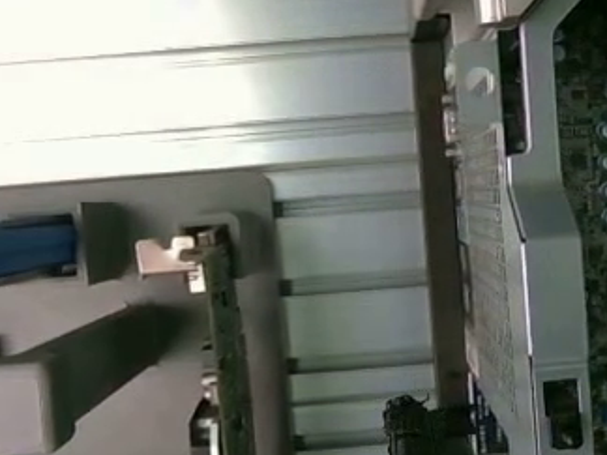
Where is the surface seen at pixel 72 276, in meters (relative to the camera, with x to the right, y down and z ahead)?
(-0.102, 0.022, 0.343)

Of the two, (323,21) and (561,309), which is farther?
(323,21)

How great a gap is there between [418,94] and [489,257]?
121 mm

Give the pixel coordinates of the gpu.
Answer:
(227, 362)

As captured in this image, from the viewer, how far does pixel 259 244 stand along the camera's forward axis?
0.37 meters

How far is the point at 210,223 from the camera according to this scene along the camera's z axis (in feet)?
1.10

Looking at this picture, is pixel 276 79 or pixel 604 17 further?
pixel 276 79

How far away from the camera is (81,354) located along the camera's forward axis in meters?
0.28

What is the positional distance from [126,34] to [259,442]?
0.21m

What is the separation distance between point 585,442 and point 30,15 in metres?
0.33

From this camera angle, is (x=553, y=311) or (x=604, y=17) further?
(x=604, y=17)

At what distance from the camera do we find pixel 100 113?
0.38 metres

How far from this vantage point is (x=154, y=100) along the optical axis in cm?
37.9

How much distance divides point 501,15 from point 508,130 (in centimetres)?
3.3

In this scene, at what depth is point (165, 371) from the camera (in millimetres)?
380

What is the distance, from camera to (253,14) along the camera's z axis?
0.37 metres

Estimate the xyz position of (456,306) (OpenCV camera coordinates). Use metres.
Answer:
(0.074, 0.038, 0.351)

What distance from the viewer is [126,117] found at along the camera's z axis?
38.1cm
